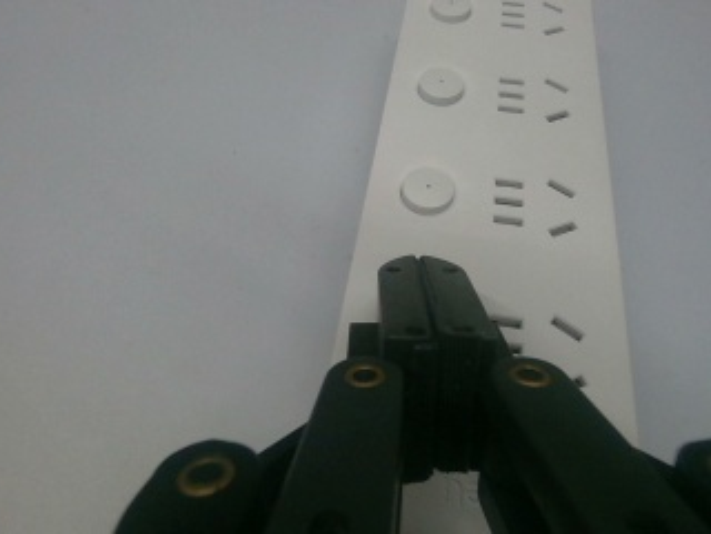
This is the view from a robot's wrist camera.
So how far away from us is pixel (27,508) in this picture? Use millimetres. 126
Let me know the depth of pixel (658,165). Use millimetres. 184
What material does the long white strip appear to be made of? White plastic
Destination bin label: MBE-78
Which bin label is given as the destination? MBE-78
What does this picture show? A dark gripper with its jaws together is over a long white strip that has a row of round raised discs and groups of slots like power outlets, all on a plain pale surface.
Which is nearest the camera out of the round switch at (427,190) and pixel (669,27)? round switch at (427,190)
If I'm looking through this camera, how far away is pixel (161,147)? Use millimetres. 191
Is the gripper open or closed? Closed
